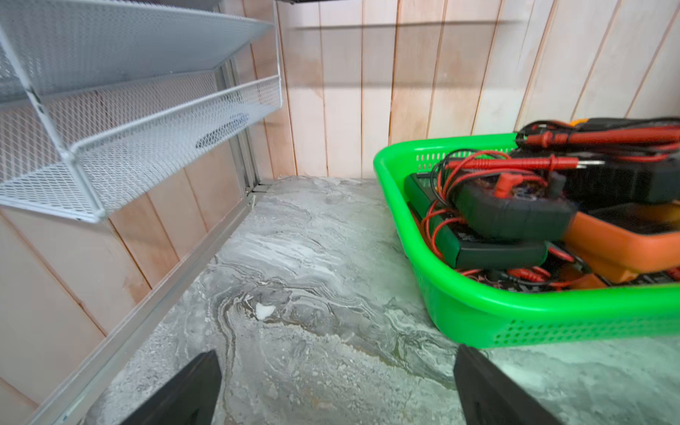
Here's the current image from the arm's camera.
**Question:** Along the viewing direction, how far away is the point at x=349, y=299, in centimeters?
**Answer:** 26.2 centimeters.

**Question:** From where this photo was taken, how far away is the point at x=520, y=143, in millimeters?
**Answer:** 246 millimeters.

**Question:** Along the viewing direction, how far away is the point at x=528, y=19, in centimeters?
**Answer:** 35.3 centimeters.

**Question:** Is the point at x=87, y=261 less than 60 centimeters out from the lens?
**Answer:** Yes.

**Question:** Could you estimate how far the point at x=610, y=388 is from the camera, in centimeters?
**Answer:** 18.8 centimeters.

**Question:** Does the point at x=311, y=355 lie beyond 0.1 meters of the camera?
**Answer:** Yes.

